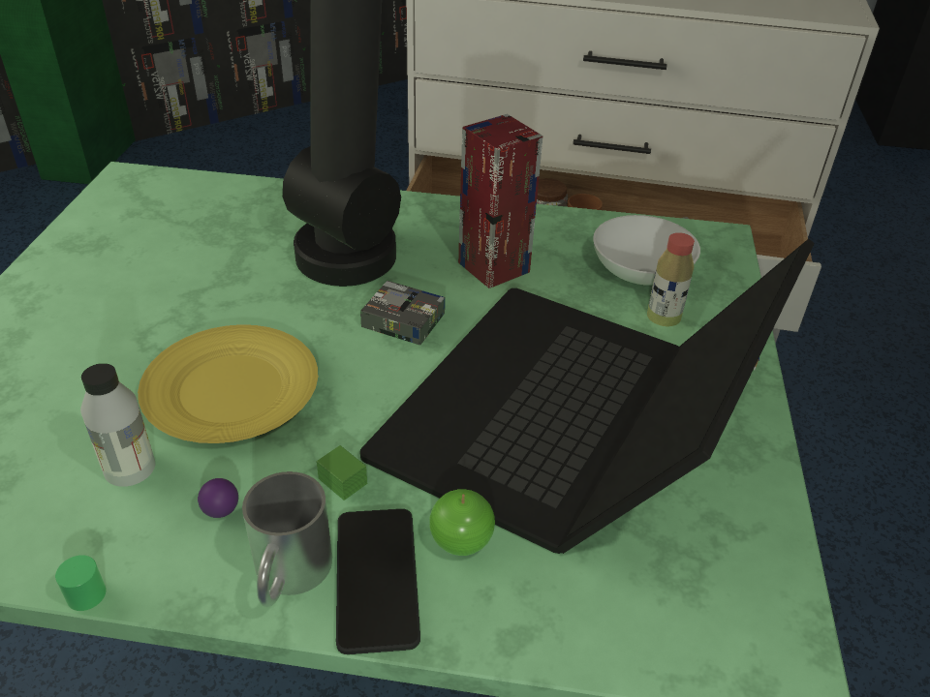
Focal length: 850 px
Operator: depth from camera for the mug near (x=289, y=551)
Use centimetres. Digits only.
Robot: 71.7
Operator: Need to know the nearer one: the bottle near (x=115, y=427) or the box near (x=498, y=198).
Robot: bottle
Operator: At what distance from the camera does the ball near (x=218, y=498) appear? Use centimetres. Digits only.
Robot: 79.7
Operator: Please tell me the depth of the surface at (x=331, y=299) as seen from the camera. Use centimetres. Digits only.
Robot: 109.0
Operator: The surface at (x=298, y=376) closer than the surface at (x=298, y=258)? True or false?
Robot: true
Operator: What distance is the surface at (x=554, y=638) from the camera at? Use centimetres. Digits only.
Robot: 73.2
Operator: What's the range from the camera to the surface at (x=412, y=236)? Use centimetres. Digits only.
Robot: 120.7
